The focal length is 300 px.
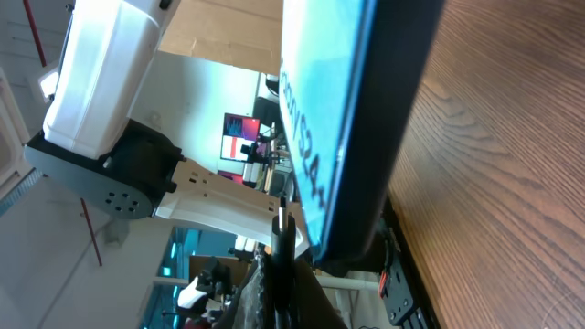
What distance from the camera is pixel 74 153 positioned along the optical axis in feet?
0.91

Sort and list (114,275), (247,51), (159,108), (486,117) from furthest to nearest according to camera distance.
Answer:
(114,275) → (159,108) → (247,51) → (486,117)

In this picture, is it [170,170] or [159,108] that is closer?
[170,170]

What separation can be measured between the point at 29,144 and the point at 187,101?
4.14 metres

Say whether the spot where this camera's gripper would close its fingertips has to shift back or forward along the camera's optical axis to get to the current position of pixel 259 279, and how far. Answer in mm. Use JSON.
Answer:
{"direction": "back", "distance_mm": 20}

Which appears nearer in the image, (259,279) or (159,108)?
(259,279)

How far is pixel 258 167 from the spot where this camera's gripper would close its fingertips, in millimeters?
3273

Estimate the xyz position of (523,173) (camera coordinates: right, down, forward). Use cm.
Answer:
(22.4, 1.0, 28.2)

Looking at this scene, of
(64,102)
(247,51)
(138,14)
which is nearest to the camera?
(138,14)

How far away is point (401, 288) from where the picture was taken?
407 mm

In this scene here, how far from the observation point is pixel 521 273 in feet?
0.88

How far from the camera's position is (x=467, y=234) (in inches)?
13.25

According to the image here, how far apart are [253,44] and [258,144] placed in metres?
2.31

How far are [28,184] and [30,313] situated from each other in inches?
64.51

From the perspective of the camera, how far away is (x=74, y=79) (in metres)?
0.23

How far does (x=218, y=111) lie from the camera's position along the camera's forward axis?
4166 mm

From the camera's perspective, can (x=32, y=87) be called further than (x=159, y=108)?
No

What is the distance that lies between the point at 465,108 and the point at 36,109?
4322mm

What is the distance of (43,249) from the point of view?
3592 millimetres

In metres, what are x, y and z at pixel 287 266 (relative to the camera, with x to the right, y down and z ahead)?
(-0.001, 0.029, 0.084)

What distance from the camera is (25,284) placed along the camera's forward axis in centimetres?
336.3

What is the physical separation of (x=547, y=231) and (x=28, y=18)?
438.5cm

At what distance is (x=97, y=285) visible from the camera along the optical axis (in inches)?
169.87

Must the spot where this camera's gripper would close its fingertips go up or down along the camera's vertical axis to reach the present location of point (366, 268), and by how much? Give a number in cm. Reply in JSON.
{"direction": "down", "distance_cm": 12.1}

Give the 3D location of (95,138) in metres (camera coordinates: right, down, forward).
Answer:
(-0.176, -0.022, 0.267)

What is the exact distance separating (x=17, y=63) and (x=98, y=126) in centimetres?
404.7

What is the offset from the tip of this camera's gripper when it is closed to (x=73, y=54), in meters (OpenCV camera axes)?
(-0.164, -0.117, 0.128)
